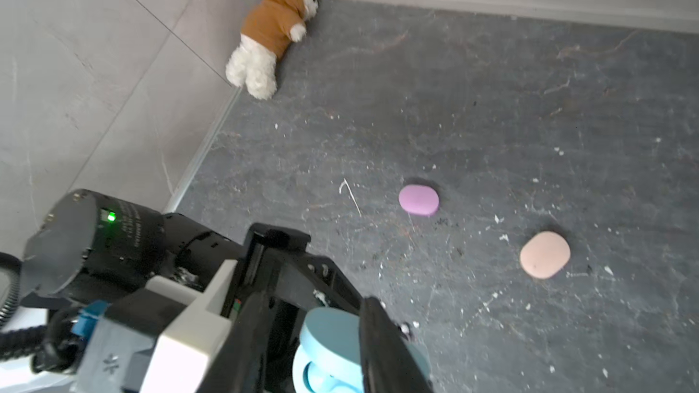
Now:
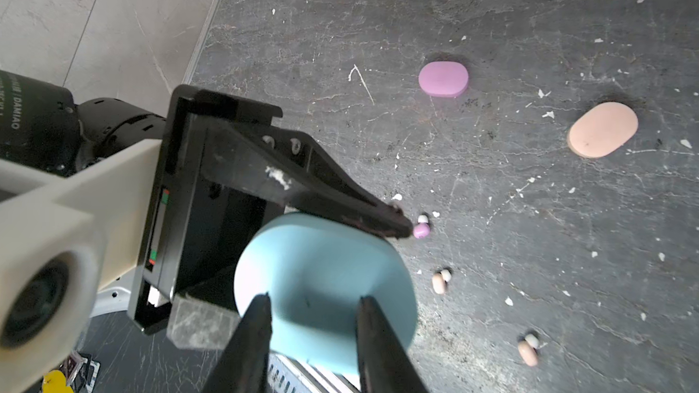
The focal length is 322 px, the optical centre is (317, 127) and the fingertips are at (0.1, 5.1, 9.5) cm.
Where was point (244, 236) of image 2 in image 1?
[279, 332]
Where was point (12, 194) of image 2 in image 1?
[183, 304]
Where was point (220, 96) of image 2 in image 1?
[279, 232]
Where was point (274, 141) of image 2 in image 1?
[314, 267]
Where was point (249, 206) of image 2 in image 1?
[285, 312]
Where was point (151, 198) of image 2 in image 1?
[224, 303]
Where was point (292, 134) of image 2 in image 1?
[322, 261]
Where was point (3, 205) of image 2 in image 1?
[187, 311]
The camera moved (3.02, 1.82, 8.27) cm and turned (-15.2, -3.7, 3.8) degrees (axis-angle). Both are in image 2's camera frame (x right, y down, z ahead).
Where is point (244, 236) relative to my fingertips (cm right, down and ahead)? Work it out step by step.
Same point in image 1: (279, 332)
Lens distortion: small
Corrected for the turn = (279, 332) rotated by (15.2, 3.7, -3.8) degrees = (313, 228)
Disparity in x = 313 - 244 = 69 px
Pixels from centre = 313 - 317 = -4 px
Depth = (focal length * move right - pixels from centre * move ahead) / disparity = (322 * 3.02 - (-4) * 8.27) / 69 = (972.44 - (-33.08)) / 69 = 1005.52 / 69 = 14.6 cm
Right of the camera ≈ -3.3 cm
Down from the camera ≈ 4.6 cm
Offset = (right, down, depth) - fingertips = (-3.3, 4.6, 14.6) - (0.1, 5.1, 9.5) = (-3.4, -0.5, 5.1) cm
Between the fingers? no
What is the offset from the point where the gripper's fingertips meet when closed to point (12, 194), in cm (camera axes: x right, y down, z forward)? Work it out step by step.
Same point in image 1: (183, 304)
Lens distortion: small
Corrected for the turn = (183, 304) rotated by (15.2, 3.7, -3.8) degrees = (227, 209)
Disparity in x = 227 - 12 = 215 px
Pixels from centre = 227 - 317 = -90 px
Depth = (focal length * move right - pixels from centre * move ahead) / disparity = (322 * 3.02 - (-90) * 8.27) / 215 = (972.44 - (-744.3)) / 215 = 1716.74 / 215 = 8.0 cm
Right of the camera = (x - centre x) * depth / focal length = (12 - 317) * 8.0 / 322 = -7.6 cm
Down from the camera = (y - centre y) * depth / focal length = (194 - 127) * 8.0 / 322 = 1.7 cm
Offset = (right, down, depth) - fingertips = (-7.6, 1.7, 8.0) - (0.1, 5.1, 9.5) = (-7.7, -3.4, -1.5) cm
Between the fingers? no
